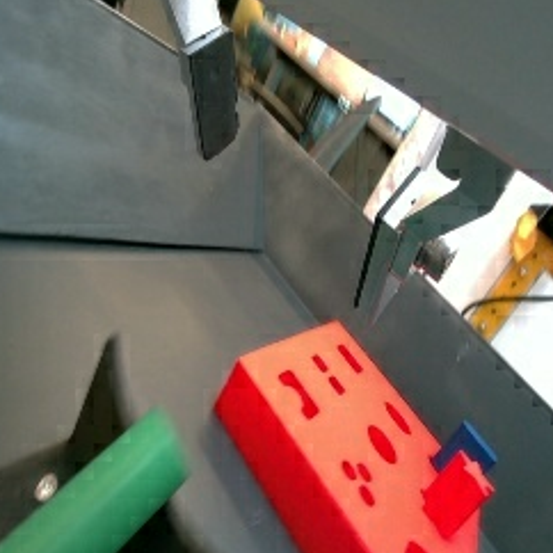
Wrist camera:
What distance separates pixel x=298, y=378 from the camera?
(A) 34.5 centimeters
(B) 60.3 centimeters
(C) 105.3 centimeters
A

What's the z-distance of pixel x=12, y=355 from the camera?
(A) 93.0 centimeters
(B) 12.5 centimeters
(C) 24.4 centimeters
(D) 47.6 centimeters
C

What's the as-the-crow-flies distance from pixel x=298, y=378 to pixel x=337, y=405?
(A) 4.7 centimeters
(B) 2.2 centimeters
A

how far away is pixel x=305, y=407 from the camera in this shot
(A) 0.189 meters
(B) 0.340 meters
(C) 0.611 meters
B

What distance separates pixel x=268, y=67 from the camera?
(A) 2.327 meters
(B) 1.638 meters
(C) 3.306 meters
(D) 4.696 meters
A

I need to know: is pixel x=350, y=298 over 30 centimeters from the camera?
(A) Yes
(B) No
A

